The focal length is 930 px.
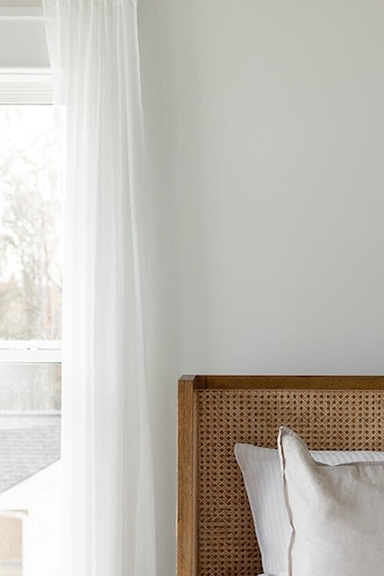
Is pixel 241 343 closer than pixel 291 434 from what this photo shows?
No

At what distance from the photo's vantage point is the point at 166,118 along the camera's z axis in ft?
8.63

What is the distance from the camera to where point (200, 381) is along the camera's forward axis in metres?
2.45

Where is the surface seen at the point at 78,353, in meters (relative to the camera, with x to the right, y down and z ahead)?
(-0.30, 0.17, 2.49)

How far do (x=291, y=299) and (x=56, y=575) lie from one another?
1.05 meters

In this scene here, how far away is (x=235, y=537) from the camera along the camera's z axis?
2465 millimetres

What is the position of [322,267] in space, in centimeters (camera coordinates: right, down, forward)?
(37, -6, 259)

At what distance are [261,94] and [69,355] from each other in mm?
898

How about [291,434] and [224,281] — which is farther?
[224,281]

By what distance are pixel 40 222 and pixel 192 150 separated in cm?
50

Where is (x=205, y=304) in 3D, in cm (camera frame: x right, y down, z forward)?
(4, 5, 261)

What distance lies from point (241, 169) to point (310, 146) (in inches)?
8.0

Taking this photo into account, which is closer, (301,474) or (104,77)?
(301,474)

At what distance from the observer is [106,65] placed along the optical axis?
2545mm

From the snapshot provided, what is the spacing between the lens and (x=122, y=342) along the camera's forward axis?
8.17ft

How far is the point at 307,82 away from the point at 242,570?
4.43 ft

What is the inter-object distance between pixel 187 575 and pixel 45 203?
1.15 m

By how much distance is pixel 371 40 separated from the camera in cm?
259

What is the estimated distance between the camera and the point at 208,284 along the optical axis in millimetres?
2609

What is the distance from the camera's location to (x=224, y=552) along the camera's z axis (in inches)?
97.0

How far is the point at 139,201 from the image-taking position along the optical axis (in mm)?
2535
